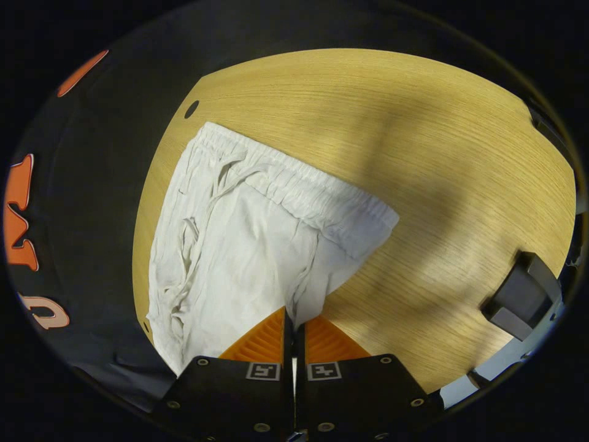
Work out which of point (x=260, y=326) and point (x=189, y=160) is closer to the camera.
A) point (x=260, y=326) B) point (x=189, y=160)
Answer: A) point (x=260, y=326)
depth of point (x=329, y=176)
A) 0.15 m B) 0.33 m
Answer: A) 0.15 m
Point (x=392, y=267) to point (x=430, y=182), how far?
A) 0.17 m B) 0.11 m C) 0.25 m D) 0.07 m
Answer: D) 0.07 m
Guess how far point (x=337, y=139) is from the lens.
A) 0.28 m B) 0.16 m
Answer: B) 0.16 m
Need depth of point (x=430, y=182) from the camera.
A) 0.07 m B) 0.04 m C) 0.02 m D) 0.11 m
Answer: D) 0.11 m
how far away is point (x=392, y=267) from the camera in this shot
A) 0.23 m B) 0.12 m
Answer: B) 0.12 m
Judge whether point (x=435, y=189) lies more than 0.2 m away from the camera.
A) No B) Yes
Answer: A) No
